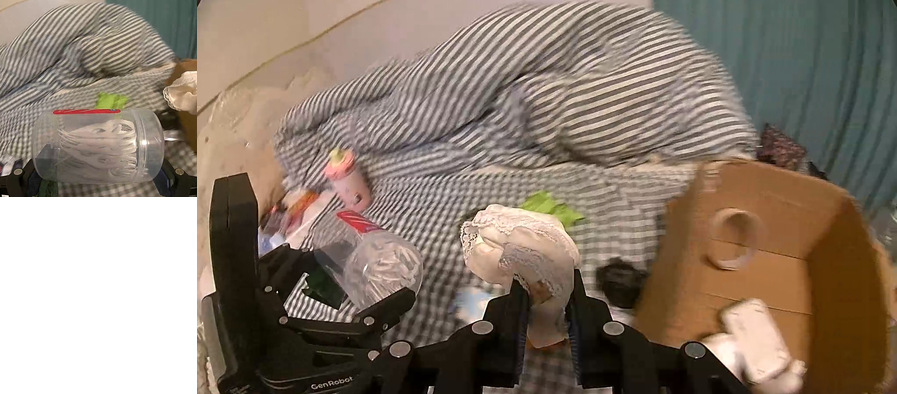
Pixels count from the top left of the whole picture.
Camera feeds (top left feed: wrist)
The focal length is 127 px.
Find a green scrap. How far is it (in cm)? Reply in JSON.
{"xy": [111, 100], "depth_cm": 38.0}
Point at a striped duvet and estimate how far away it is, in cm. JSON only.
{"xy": [66, 53], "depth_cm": 42.3}
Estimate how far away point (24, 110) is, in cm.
43.3
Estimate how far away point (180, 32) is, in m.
1.43
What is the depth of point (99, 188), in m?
0.24
